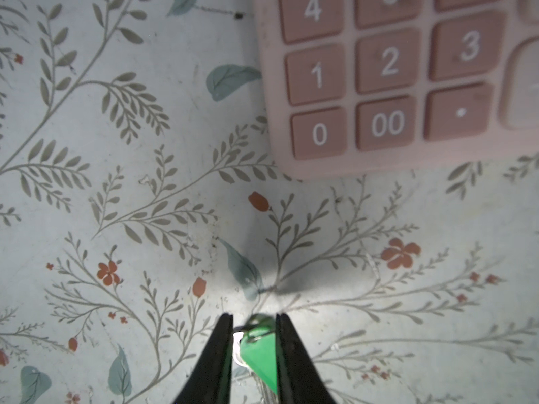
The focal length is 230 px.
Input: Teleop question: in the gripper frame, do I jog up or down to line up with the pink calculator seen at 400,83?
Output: Move the gripper up.
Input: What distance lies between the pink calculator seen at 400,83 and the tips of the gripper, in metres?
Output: The gap is 0.099 metres.
